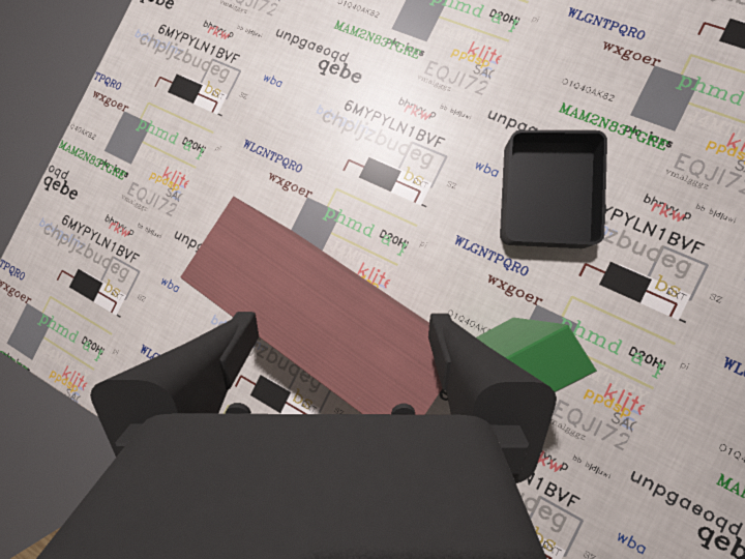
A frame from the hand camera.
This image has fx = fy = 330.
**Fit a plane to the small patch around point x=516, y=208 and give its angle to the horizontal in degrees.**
0°

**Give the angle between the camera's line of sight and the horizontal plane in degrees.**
81°

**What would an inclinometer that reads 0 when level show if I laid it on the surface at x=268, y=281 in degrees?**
0°

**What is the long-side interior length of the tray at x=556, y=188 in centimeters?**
6.6 cm

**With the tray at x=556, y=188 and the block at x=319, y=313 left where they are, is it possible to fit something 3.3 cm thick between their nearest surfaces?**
yes

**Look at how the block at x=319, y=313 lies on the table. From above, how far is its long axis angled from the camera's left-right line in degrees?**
34°

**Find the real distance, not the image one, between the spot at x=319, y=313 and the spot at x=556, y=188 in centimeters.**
17.0 cm

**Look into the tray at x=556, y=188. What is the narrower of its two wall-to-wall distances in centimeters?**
5.2 cm

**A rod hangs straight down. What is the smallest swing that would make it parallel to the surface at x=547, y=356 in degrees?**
90°

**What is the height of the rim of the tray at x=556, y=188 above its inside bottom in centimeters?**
1.2 cm

